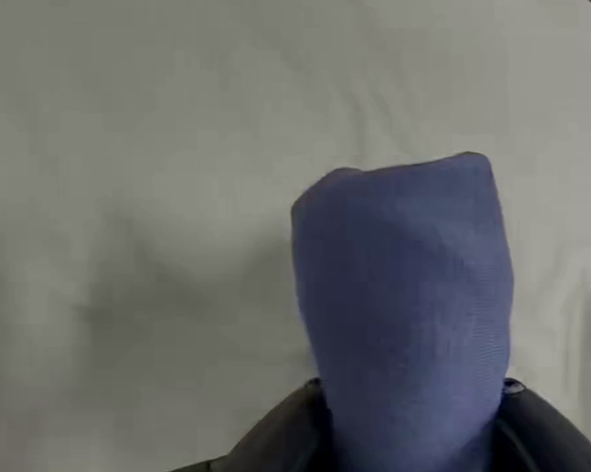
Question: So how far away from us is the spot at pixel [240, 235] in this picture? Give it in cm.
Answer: 23.1 cm

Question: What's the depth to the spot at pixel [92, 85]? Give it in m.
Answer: 0.211 m

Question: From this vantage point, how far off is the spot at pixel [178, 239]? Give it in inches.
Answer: 8.5 in

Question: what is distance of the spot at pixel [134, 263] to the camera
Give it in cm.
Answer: 20.5 cm

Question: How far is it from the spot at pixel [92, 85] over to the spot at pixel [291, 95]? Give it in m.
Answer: 0.140 m

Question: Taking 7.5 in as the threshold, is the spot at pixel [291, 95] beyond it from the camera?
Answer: yep

